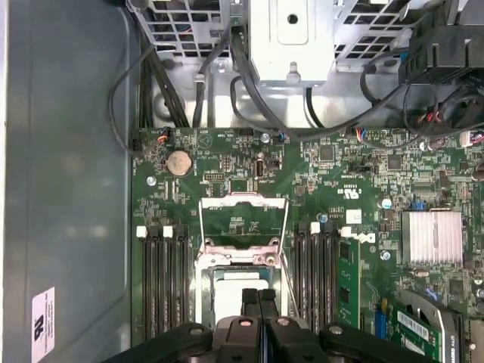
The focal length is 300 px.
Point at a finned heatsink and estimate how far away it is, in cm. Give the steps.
Pixel: (432, 237)
Endpoints: (402, 239), (461, 237)
Apparent size = sqrt((461 - 402)**2 + (239 - 237)**2) = 59 px
Real size ~ 4.8 cm
Distance = focal length * real size / apparent size = 300 * 4.8 / 59 = 24.4 cm
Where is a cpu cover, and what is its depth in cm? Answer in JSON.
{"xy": [223, 202], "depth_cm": 24.6}
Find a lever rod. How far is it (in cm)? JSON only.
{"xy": [283, 262], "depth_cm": 24.0}
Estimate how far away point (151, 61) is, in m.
0.254
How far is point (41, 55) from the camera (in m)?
0.128
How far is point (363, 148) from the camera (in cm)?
25.3
